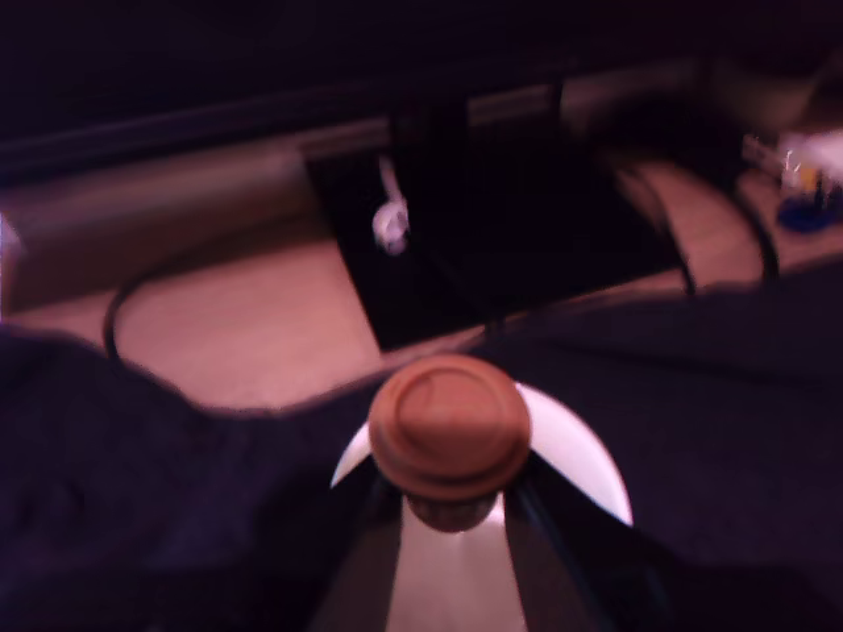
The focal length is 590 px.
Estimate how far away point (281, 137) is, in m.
0.228
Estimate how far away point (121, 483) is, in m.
0.226
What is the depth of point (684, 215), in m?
0.364
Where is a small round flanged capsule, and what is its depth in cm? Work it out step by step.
Position in the image: (451, 429)
Endpoints: (443, 356), (456, 503)
Size in pixels = sqrt((456 - 443)^2 + (503 - 356)^2) = 148 px
Real size ≈ 2.9 cm
Distance = focal length * real size / size in pixels = 590 * 2.9 / 148 = 11.6 cm
